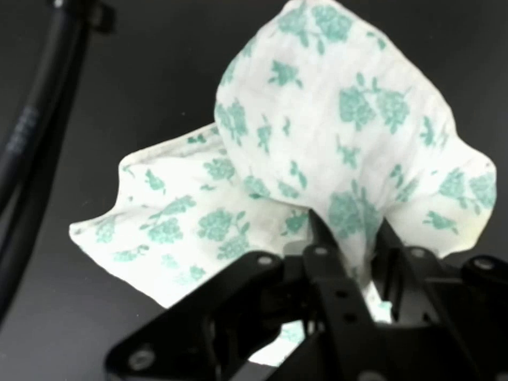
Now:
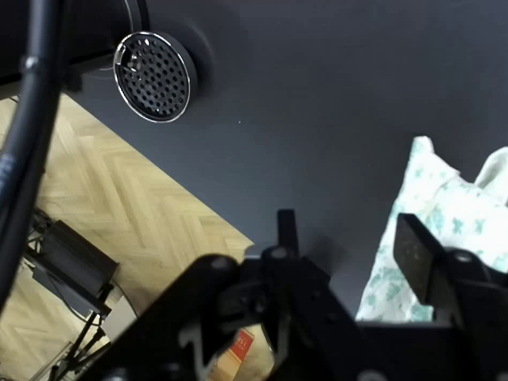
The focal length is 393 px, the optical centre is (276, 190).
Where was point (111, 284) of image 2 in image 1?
out of view
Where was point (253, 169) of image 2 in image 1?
out of view
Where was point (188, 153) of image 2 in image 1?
out of view
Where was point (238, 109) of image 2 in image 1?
out of view
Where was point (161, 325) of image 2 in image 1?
on the gripper
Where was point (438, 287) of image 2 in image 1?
on the gripper
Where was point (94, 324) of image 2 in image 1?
out of view
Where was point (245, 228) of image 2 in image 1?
out of view
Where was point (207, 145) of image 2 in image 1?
out of view
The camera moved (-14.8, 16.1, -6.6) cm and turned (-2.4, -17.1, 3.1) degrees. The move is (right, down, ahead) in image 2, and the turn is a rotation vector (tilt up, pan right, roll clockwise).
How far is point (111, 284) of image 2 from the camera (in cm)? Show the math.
Same point in image 1: out of view, so can't triangulate
Depth ≈ 194.6 cm
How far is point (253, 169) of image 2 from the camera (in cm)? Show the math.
Same point in image 1: out of view, so can't triangulate
Depth ≈ 45.1 cm
